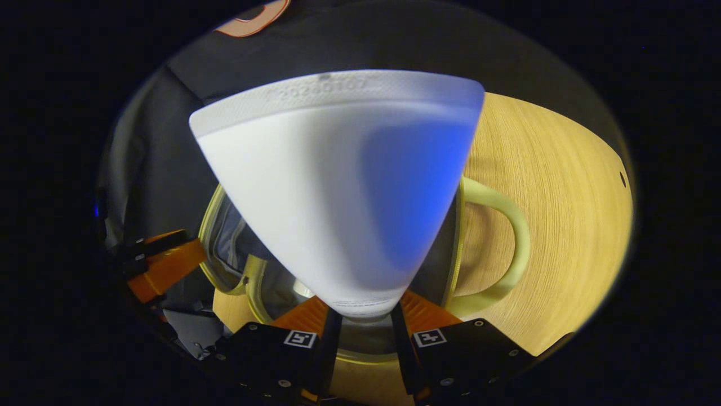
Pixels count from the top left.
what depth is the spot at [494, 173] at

roughly 20.3 cm

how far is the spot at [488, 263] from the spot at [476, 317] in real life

roughly 7.7 cm

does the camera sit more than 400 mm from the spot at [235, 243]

nope

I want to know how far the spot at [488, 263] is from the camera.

roughly 16.2 cm

